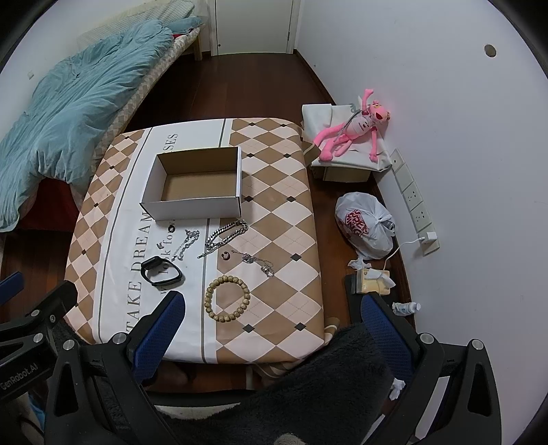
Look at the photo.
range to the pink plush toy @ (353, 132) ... 82.2 cm
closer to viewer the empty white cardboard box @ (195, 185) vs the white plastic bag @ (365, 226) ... The empty white cardboard box
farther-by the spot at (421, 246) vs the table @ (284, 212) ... 24.2 cm
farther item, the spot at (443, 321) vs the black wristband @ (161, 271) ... The spot at (443, 321)
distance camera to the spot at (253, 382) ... 48.5 cm
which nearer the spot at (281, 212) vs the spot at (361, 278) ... The spot at (281, 212)
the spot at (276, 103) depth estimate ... 128.2 cm
